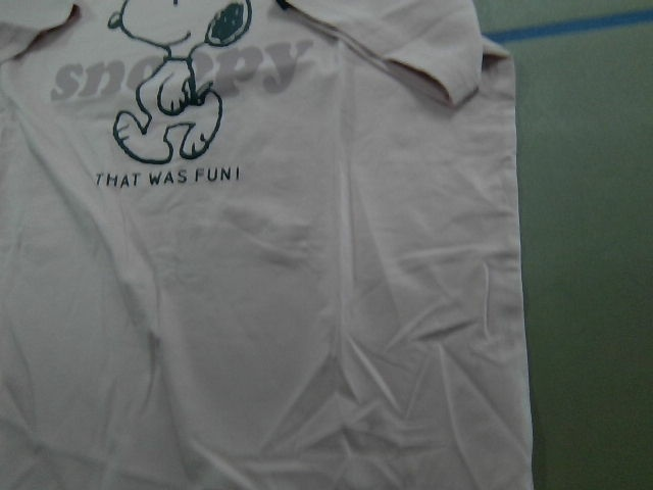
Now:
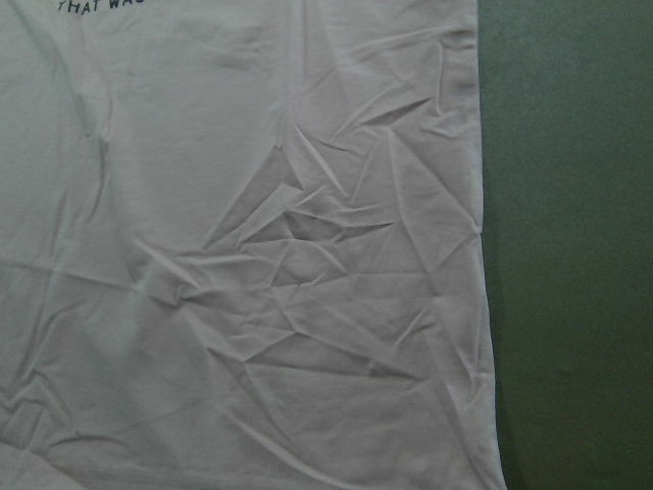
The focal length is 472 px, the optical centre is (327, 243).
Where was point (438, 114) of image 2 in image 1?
[486, 337]
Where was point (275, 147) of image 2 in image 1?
[330, 357]
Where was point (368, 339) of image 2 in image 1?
out of view
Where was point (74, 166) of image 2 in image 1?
[123, 356]
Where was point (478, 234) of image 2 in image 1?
[529, 465]
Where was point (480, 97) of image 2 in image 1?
[525, 321]
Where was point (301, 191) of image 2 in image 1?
[357, 405]
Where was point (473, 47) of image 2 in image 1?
[518, 270]
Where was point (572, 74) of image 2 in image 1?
[607, 306]
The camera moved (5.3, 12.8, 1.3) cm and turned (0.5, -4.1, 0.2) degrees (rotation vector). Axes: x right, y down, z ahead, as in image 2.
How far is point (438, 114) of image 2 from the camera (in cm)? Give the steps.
Same point in image 1: (486, 337)
Lens distortion: small
With the camera's turn undone = (486, 337) rotated by (-0.5, 4.1, -0.2) degrees = (525, 343)
Shift in y = 343 - 114 = 229 px
Pixels from centre = 343 - 243 = 100 px
Depth = (focal length * move down - pixels from centre * move ahead) / shift = (472 * 12.8 - 100 * 1.3) / 229 = (6041.6 - 130) / 229 = 5911.6 / 229 = 25.8 cm
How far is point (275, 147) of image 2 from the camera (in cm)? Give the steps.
Same point in image 1: (330, 357)
Lens distortion: small
With the camera's turn undone = (330, 357) rotated by (-0.5, 4.1, -0.2) degrees = (364, 362)
Shift in y = 362 - 147 = 215 px
Pixels from centre = 362 - 243 = 119 px
Depth = (focal length * move down - pixels from centre * move ahead) / shift = (472 * 12.8 - 119 * 1.3) / 215 = (6041.6 - 154.7) / 215 = 5886.9 / 215 = 27.4 cm
